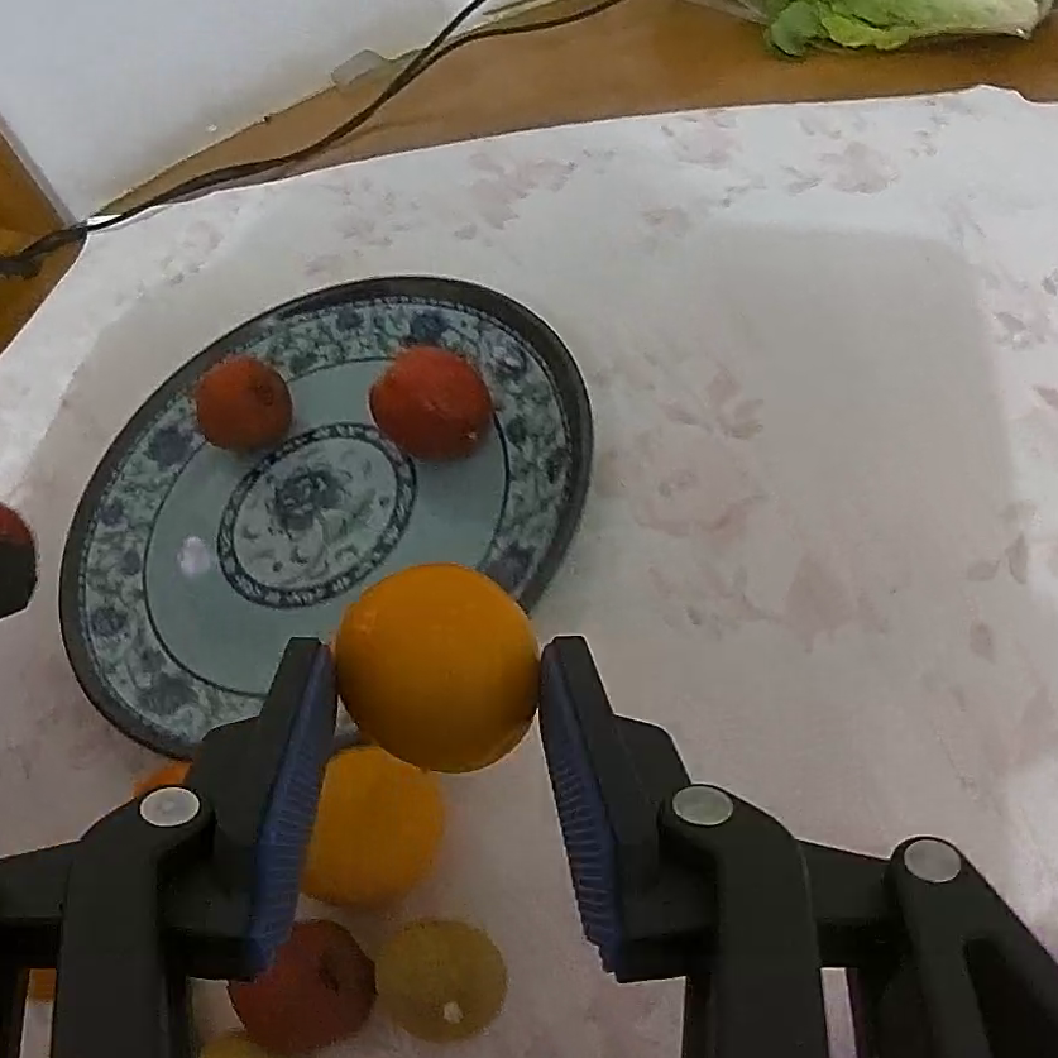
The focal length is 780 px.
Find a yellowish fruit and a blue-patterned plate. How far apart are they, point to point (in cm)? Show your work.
Yellowish fruit: pixel (436, 651), depth ≈ 11.4 cm
Blue-patterned plate: pixel (204, 555), depth ≈ 24.0 cm
Difference in the image plane ≈ 7.5 cm
Depth difference = 24.0 - 11.4 = 12.6 cm
Total distance = √(difference in the image plane² + depth difference²) = √(7.5² + 12.6²) = 14.7 cm
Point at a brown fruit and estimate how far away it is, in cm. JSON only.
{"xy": [316, 994], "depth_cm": 12.6}
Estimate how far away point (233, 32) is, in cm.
45.5
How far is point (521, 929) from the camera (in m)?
0.147
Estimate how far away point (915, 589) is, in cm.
16.1
